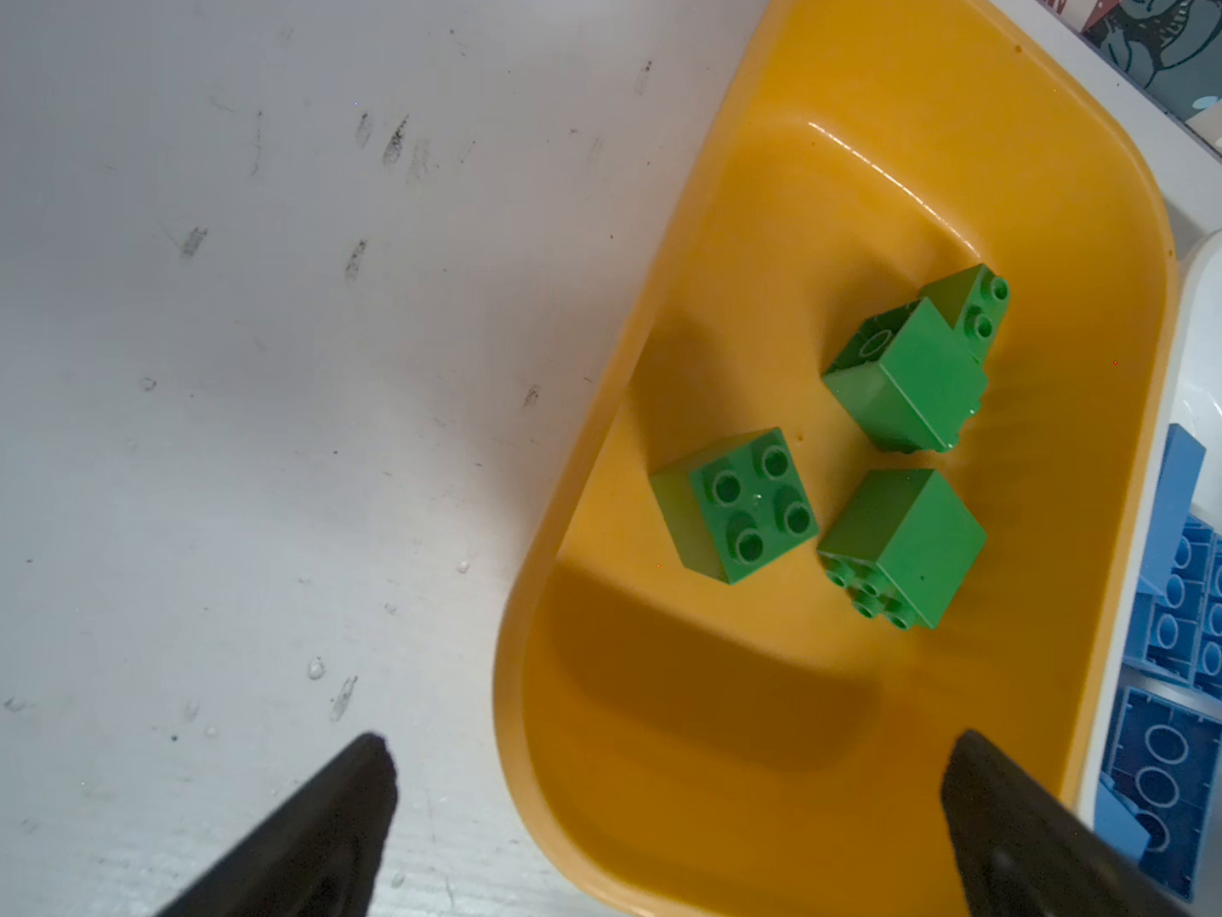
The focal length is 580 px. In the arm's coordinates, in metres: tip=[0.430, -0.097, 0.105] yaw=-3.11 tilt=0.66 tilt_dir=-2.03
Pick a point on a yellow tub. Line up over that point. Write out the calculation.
Yellow tub: pixel (728, 728)
Spot straight below the gripper: (560, 638)
Offset right in the image ≈ 0.057 m
Offset up in the image ≈ -0.032 m
Image right, in the arm's axes = (cos(yaw), sin(yaw)) = (cos(-3.11), sin(-3.11)) = (-1.000, -0.032)
Image up, in the arm's axes = (-sin(yaw), cos(yaw)) = (0.032, -1.000)
Move = offset right × image right + offset up × image up = 0.057 × (-1.000, -0.032) + (-0.032) × (0.032, -1.000) = (-0.058, 0.030) m
Target = tip + move = (0.430, -0.097) + (-0.058, 0.030) = (0.372, -0.067) m
Distance to move = √((-0.058)² + 0.030²) = 0.065 m
Lined up to begin with (within 0.02 m)? 0.065 ≥ 0.02, so no
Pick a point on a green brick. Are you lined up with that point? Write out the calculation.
Green brick: pixel (903, 377)
Spot straight below the gripper: (560, 638)
Offset right in the image ≈ 0.105 m
Offset up in the image ≈ 0.077 m
Image right, in the arm's axes = (cos(yaw), sin(yaw)) = (cos(-3.11), sin(-3.11)) = (-1.000, -0.032)
Image up, in the arm's axes = (-sin(yaw), cos(yaw)) = (0.032, -1.000)
Move = offset right × image right + offset up × image up = 0.105 × (-1.000, -0.032) + 0.077 × (0.032, -1.000) = (-0.103, -0.080) m
Target = tip + move = (0.430, -0.097) + (-0.103, -0.080) = (0.327, -0.177) m
Distance to move = √((-0.103)² + (-0.080)²) = 0.130 m
Lined up (within 0.02 m)? 0.130 ≥ 0.02, so no
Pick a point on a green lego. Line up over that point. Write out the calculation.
Green lego: pixel (898, 551)
Spot straight below the gripper: (560, 638)
Offset right in the image ≈ 0.102 m
Offset up in the image ≈ 0.024 m
Image right, in the arm's axes = (cos(yaw), sin(yaw)) = (cos(-3.11), sin(-3.11)) = (-1.000, -0.032)
Image up, in the arm's axes = (-sin(yaw), cos(yaw)) = (0.032, -1.000)
Move = offset right × image right + offset up × image up = 0.102 × (-1.000, -0.032) + 0.024 × (0.032, -1.000) = (-0.101, -0.027) m
Target = tip + move = (0.430, -0.097) + (-0.101, -0.027) = (0.329, -0.124) m
Distance to move = √((-0.101)² + (-0.027)²) = 0.105 m
Lined up to begin with (within 0.02 m)? 0.105 ≥ 0.02, so no
